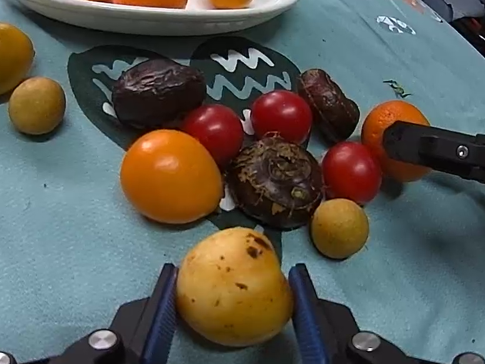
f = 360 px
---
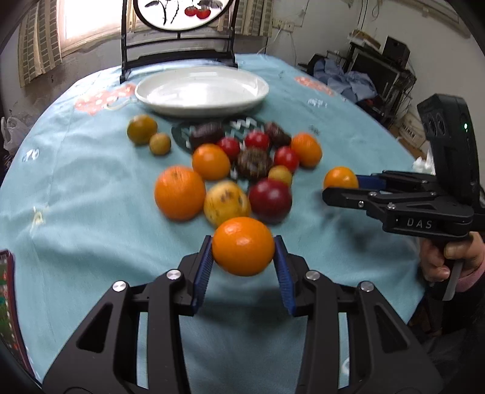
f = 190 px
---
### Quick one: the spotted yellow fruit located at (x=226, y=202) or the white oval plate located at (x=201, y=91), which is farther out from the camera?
white oval plate

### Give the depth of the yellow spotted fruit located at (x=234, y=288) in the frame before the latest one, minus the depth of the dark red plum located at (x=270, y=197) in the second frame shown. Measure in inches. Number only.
-2.0

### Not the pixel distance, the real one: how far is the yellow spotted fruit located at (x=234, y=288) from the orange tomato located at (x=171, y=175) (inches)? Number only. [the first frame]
1.8

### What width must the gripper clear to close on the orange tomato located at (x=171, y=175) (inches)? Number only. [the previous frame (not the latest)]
1.4

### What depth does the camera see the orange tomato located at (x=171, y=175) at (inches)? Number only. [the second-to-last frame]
4.9

